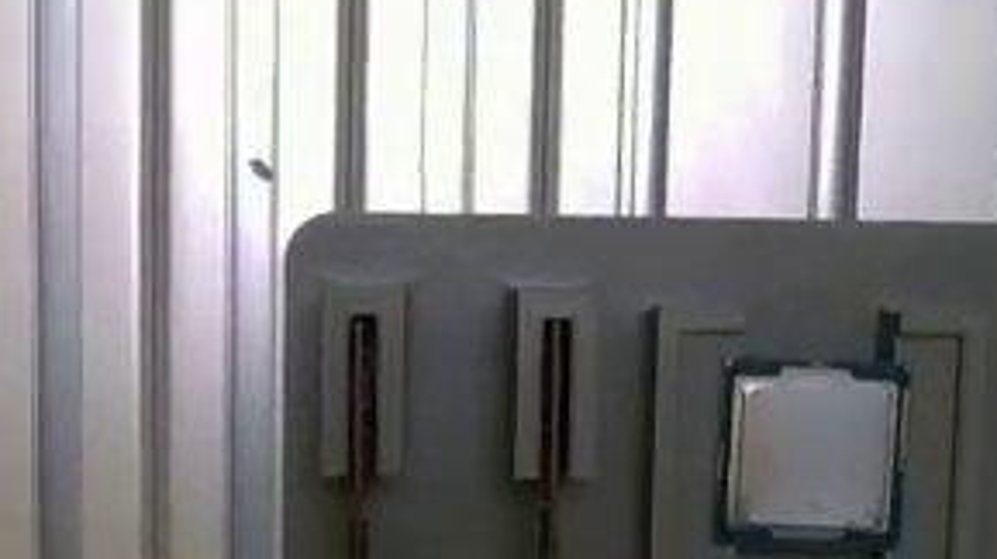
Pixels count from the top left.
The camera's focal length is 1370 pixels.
Prompt: gripper aperture needed for the square silver processor? [cm] A rough figure will do. Don't use digits.
Response: three centimetres

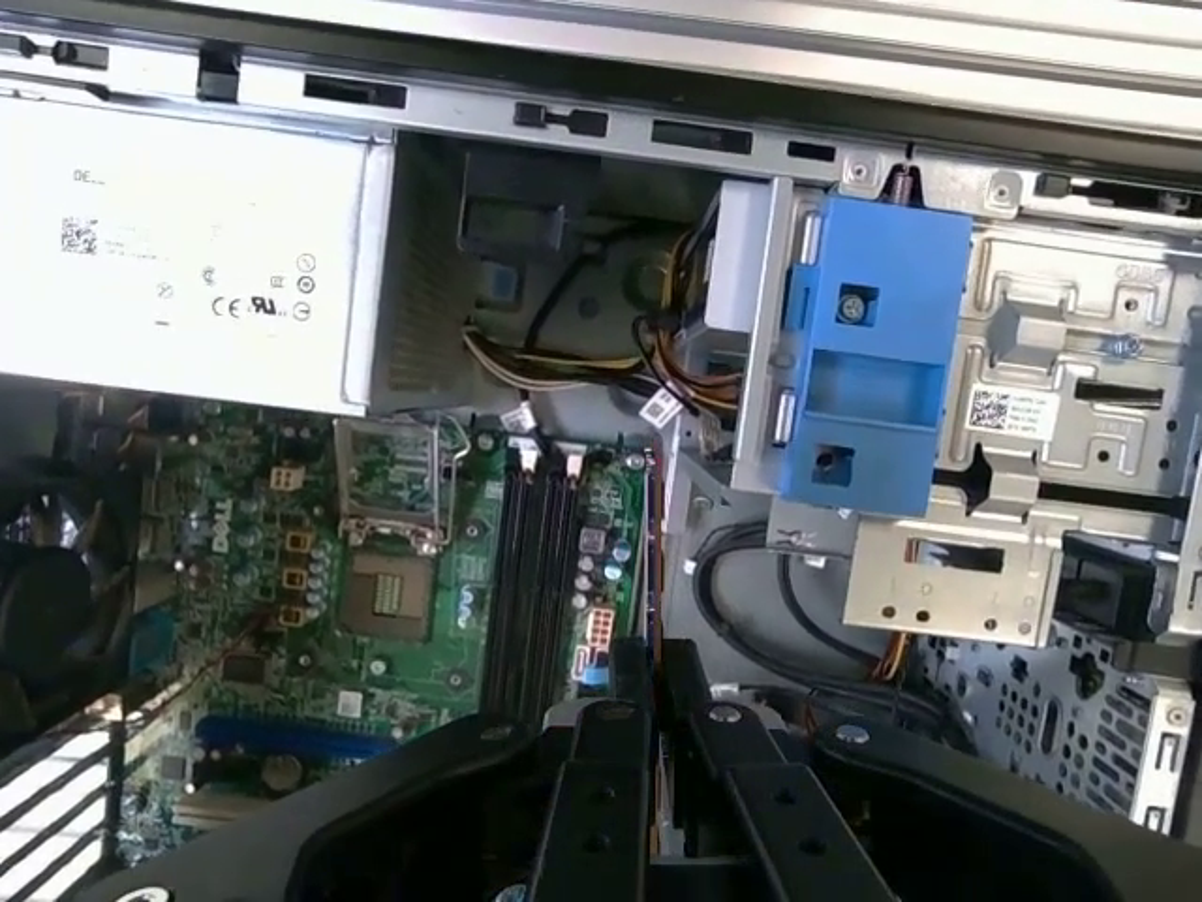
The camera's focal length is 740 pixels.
Prompt: gripper aperture needed for the blue drive bracket at (874, 309)? [cm] A rough figure will do. Don't use digits.
Response: four centimetres

